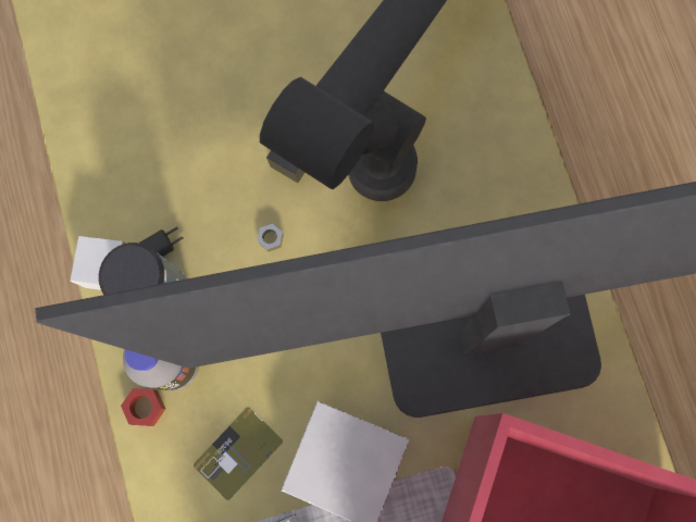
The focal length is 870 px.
Question: What depth would a depth sensor at the camera report for the nut near (266, 231), in cm? Just the number.
Answer: 96.2

Question: From the camera's point of view, is the box near (345, 464) or the monitor near (449, 285) farther away?
Answer: box

Question: camera to the card near (237, 454) distance pls
Report lengths in cm. Just the number.
Answer: 92.5

Question: the camera and pixel (556, 372) less than 130 centimetres apart?
Answer: yes

Question: I'm wondering how far the box near (345, 464) is from the monitor near (449, 285). Report lengths in cm. Just the number.
Answer: 33.0

Question: Is pixel (404, 388) at less than 200 centimetres from the camera?
Answer: yes

Question: Can you tell me whether pixel (214, 507) or pixel (591, 26) is closer to the camera?
Answer: pixel (214, 507)

Question: How far away does pixel (34, 122) sit from the point where this was shot, in cm? Just the number.
Answer: 178.4

